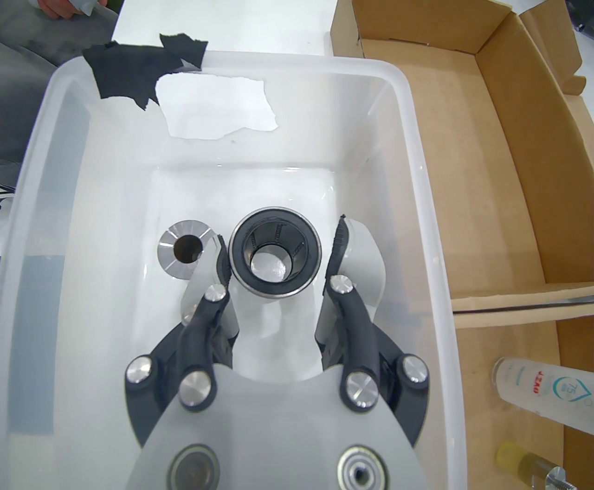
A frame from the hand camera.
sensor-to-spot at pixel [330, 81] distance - 13.0 centimetres.
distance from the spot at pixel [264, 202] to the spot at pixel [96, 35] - 47.5 centimetres.
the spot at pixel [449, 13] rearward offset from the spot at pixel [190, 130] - 6.3 centimetres.
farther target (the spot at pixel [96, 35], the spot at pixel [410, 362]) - The spot at pixel [96, 35].
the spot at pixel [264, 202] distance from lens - 20.5 centimetres.
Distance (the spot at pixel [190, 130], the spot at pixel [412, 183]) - 15.7 centimetres.
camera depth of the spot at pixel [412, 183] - 11.1 centimetres.
